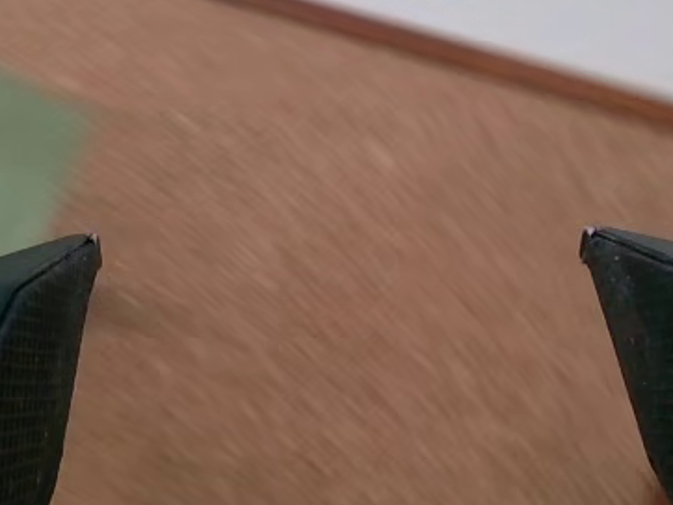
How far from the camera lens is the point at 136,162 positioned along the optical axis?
0.221 m

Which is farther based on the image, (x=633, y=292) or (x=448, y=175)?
(x=448, y=175)

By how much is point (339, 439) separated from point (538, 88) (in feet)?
0.499

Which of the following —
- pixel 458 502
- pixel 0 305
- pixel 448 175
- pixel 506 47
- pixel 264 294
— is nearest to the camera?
pixel 0 305

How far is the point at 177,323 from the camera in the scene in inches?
7.12

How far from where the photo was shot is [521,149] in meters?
0.235

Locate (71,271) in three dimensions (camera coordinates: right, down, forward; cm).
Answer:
(-3.3, 0.3, 9.0)

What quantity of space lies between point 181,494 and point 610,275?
97mm

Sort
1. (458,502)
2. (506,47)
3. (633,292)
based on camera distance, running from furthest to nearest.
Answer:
1. (506,47)
2. (458,502)
3. (633,292)

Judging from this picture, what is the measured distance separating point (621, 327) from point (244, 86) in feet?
0.588

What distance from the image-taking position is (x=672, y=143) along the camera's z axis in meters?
0.239

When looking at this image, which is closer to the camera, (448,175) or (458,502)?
(458,502)

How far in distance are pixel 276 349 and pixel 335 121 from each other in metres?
0.092

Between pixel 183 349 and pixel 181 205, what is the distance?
5.1 cm

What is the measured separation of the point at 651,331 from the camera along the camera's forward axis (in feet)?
0.299

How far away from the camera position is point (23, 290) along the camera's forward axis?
0.076m

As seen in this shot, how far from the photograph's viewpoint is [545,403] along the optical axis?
17.3 centimetres

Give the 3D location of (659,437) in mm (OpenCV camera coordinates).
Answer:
(37, 21, 90)

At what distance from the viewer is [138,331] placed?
17.9 centimetres

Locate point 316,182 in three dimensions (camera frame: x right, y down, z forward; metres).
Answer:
(-0.006, -0.021, 0.219)

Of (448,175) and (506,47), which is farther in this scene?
(506,47)

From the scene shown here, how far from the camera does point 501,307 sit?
192mm
